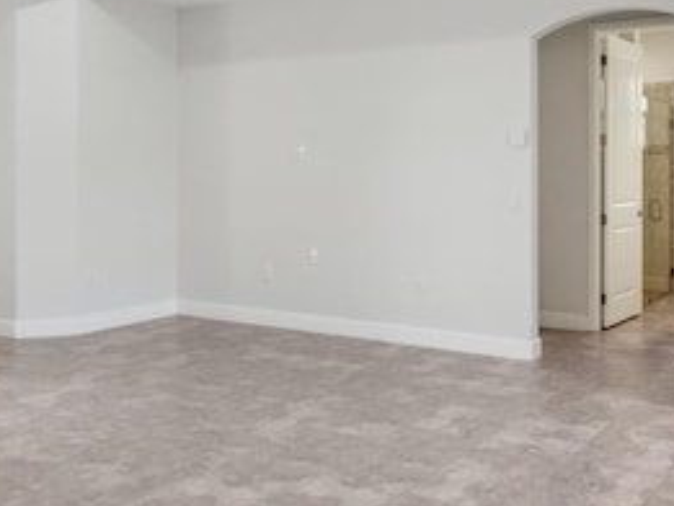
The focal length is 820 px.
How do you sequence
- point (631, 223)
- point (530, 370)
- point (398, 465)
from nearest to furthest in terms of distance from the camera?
point (398, 465) < point (530, 370) < point (631, 223)

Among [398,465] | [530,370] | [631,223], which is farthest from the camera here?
[631,223]

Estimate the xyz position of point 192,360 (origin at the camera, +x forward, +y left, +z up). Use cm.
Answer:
(603, 95, -72)

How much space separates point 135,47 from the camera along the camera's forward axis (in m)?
7.21

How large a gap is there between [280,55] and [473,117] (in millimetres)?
1942

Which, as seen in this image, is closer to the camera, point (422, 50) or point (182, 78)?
point (422, 50)

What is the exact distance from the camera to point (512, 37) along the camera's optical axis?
5502 millimetres

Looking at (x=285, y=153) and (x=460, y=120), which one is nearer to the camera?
(x=460, y=120)

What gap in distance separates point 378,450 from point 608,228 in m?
3.37

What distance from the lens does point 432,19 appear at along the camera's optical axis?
5.91 m

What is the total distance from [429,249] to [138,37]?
125 inches

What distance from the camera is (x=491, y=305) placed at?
580 centimetres

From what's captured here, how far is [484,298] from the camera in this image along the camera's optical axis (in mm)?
5840

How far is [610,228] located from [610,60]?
1.39 metres

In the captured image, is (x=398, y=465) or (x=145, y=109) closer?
(x=398, y=465)

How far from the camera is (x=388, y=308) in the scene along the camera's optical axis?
20.9 feet

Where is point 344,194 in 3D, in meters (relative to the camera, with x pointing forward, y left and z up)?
(6.59, -0.09, 0.47)

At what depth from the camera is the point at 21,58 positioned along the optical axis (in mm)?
6926

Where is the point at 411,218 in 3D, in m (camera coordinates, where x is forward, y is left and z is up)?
(6.20, -0.58, 0.27)

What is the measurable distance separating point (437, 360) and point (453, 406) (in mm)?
1100

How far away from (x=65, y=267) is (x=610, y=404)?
14.6ft

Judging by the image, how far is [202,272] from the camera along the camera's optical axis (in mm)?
7622

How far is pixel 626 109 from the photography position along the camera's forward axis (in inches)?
265
